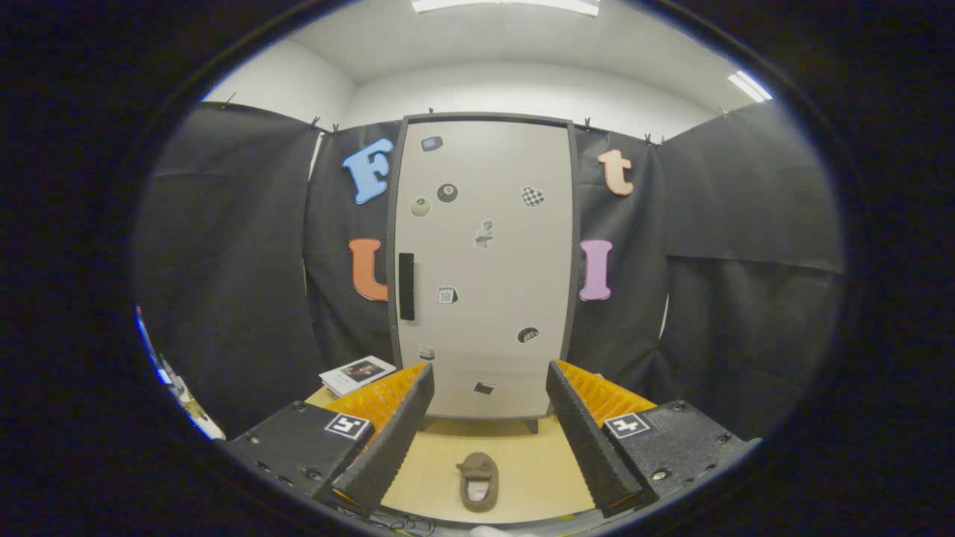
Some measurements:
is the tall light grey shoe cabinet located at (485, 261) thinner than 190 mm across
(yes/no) no
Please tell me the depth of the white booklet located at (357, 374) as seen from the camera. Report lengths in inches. 26.1 in
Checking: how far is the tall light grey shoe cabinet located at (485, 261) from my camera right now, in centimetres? 44.2 cm
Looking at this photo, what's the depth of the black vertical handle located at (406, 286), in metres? 0.442 m
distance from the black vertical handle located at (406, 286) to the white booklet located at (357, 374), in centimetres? 51.8 cm
